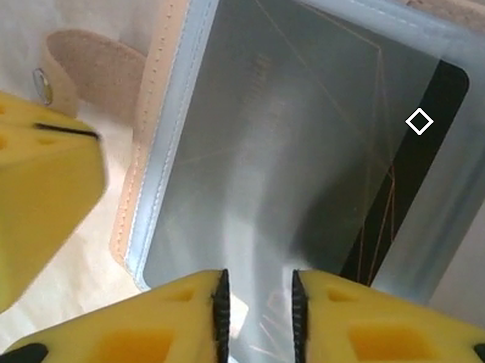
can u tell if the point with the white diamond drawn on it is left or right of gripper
Right.
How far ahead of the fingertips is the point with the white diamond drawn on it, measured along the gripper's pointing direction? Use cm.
Roughly 0.9 cm.
